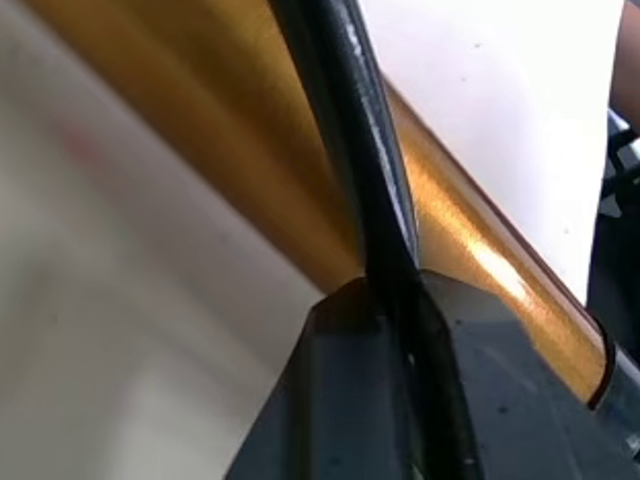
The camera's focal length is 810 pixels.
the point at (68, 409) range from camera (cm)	10
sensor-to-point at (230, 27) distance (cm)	10
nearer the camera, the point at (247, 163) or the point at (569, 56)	point at (247, 163)
